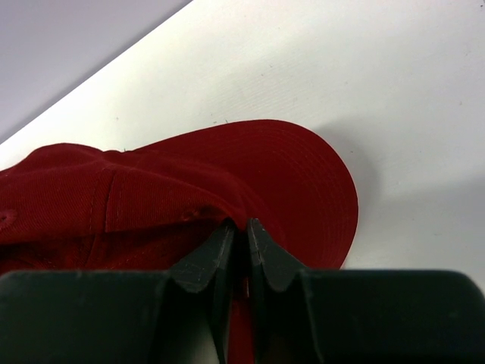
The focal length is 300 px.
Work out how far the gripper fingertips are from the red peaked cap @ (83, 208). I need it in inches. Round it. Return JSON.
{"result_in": 3}
